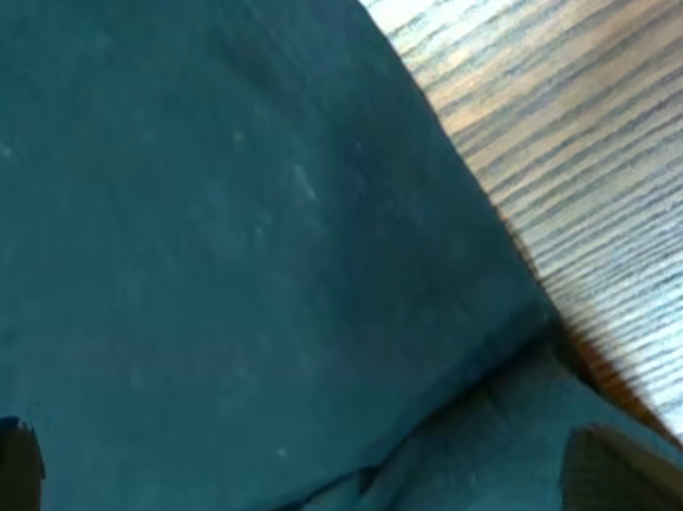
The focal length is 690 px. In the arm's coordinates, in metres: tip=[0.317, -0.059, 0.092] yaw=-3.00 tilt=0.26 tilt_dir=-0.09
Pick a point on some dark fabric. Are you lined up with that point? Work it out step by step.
Dark fabric: pixel (54, 185)
Spot straight below the gripper: (394, 205)
Offset right in the image ≈ -0.106 m
Offset up in the image ≈ -0.004 m
Image right, in the arm's axes = (cos(yaw), sin(yaw)) = (cos(-3.00), sin(-3.00)) = (-0.990, -0.141)
Image up, in the arm's axes = (-sin(yaw), cos(yaw)) = (0.141, -0.990)
Move = offset right * image right + offset up * image up = -0.106 * (-0.990, -0.141) + (-0.004) * (0.141, -0.990) = (0.104, 0.019) m
New position = tip + move = (0.317, -0.059) + (0.104, 0.019) = (0.421, -0.040) m
Distance to move = sqrt(0.104^2 + 0.019^2) = 0.106 m
Lined up (within 0.02 m)? 0.106 >= 0.02, so no
